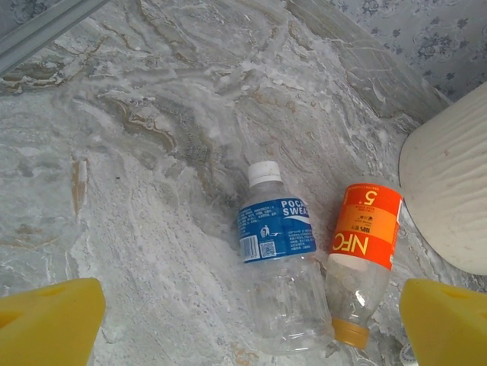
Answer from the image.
(1) The orange-labelled plastic bottle at x=359, y=264: left or right of the hand?
Solution: right
(2) Left/right offset of the orange-label bottle at x=367, y=226 with respect to the end effector (meters)? Positive means right.
Solution: 0.110
(3) What's the along-axis gap between the gripper tips and the orange-label bottle at x=367, y=226 (meters)?
Solution: 0.167
